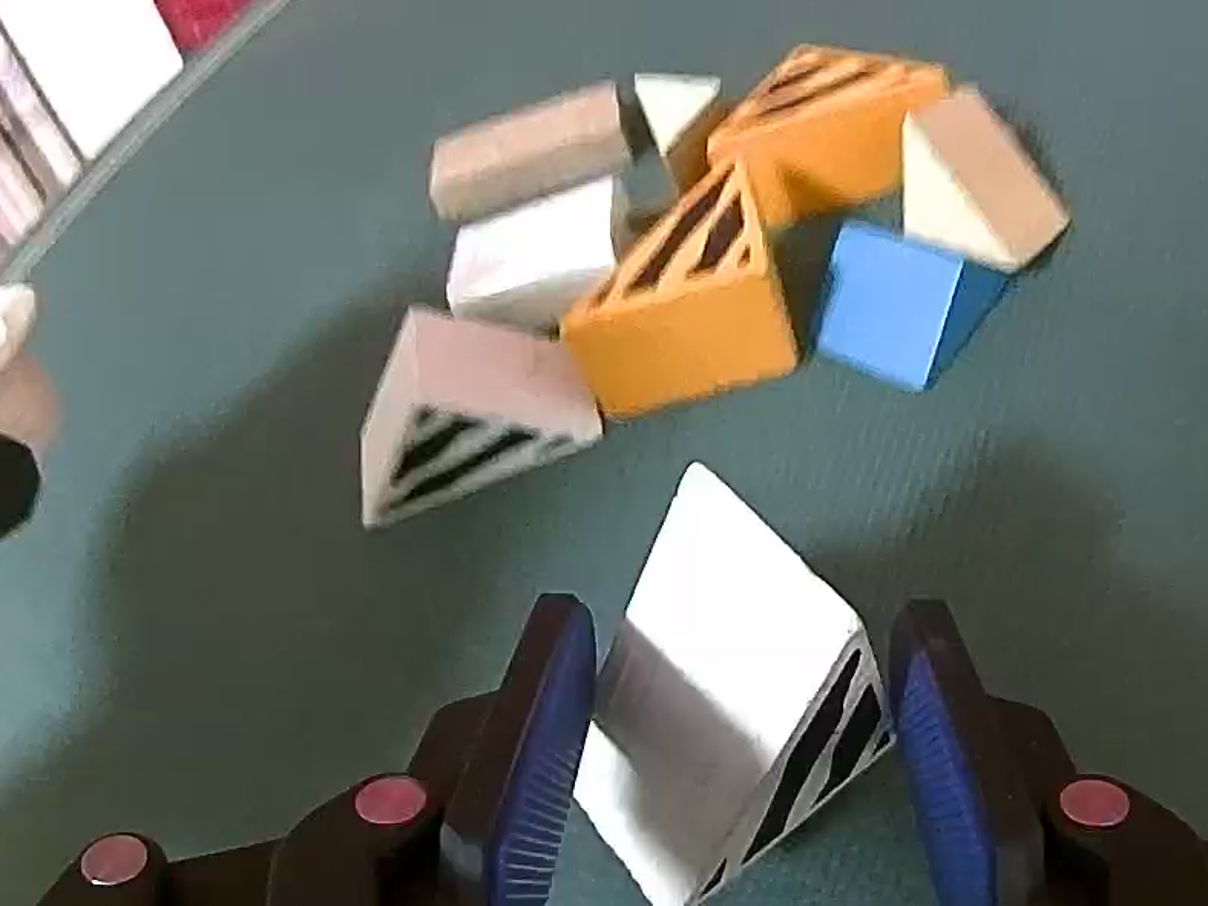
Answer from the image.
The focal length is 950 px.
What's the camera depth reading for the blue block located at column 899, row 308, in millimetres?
179 millimeters
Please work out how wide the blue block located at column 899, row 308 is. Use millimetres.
30 millimeters
